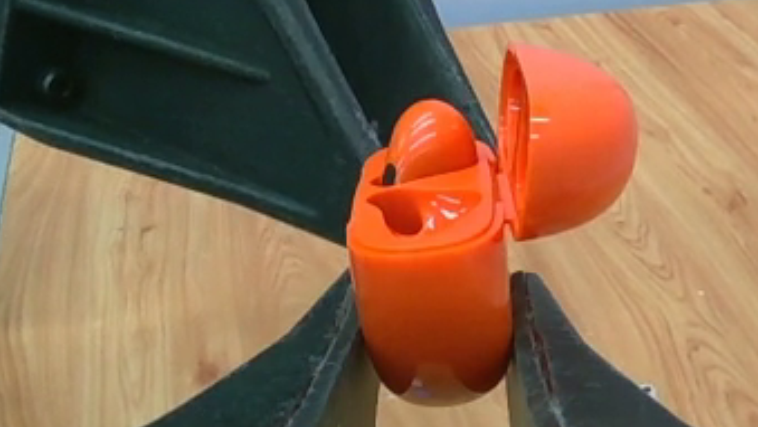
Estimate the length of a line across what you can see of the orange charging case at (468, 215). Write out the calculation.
True size ~ 4.8 cm
Edges: (373, 365), (570, 56)
Apparent size = sqrt((570 - 373)**2 + (365 - 56)**2) = 366 px
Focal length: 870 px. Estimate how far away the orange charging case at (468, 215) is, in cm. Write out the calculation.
Distance = focal length * true size / apparent size = 870 * 4.8 / 366 = 11.4 cm
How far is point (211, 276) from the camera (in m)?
0.509
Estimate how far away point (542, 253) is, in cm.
53.6
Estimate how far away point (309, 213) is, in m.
0.154
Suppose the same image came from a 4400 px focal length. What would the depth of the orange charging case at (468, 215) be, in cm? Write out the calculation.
Distance = focal length * true size / apparent size = 4400 * 4.8 / 366 = 57.7 cm
